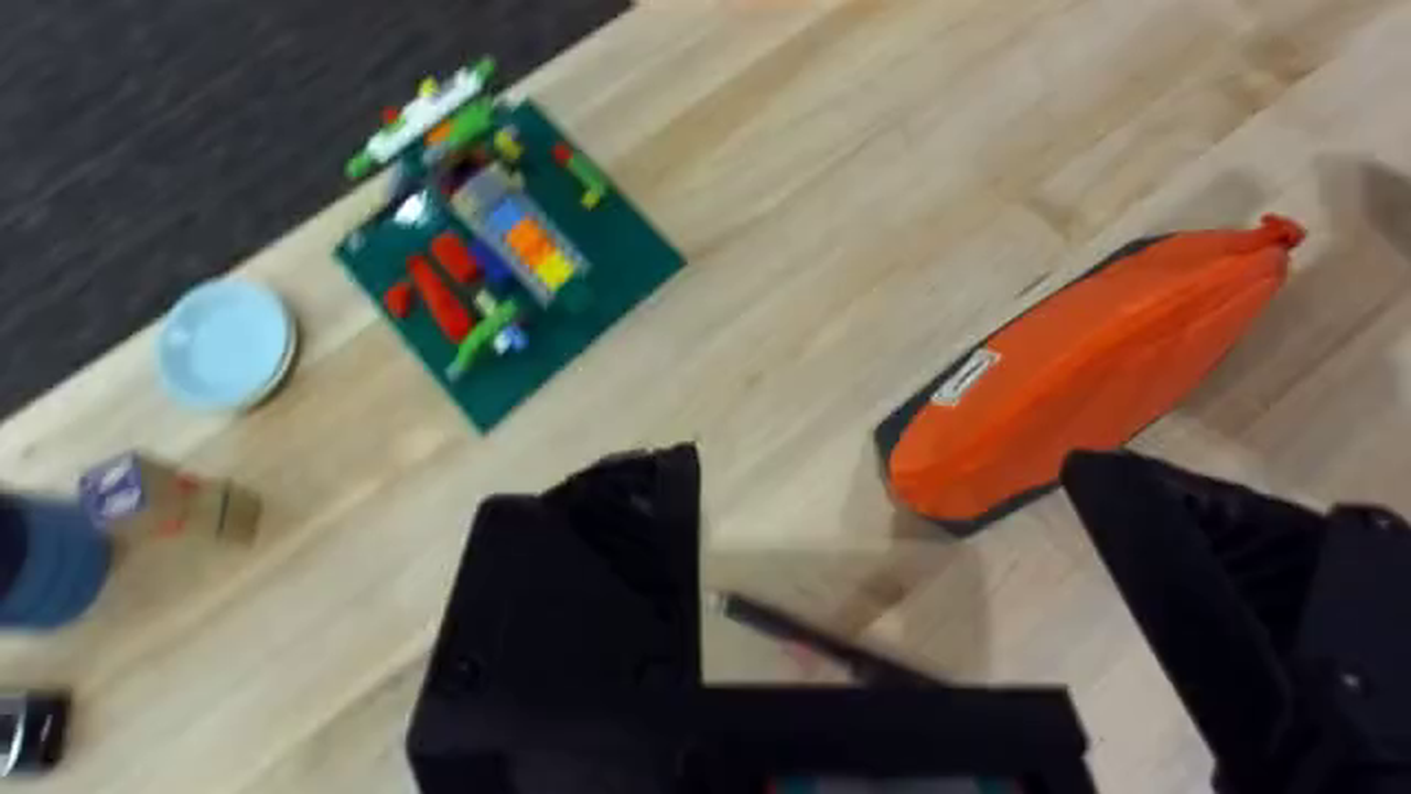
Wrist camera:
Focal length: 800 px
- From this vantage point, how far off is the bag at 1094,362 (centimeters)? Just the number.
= 36.4
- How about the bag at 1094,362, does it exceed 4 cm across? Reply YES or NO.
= YES
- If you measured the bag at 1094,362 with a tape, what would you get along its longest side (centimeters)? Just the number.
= 23.4
